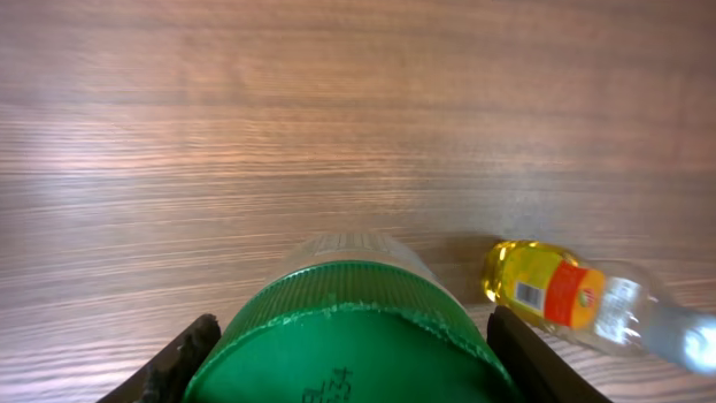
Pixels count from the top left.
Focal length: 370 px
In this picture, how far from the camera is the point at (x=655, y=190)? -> About 38.5 cm
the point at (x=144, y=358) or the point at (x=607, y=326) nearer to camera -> The point at (x=607, y=326)
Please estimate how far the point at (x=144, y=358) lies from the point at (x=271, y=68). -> About 23.7 cm
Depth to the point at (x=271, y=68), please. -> About 28.6 cm
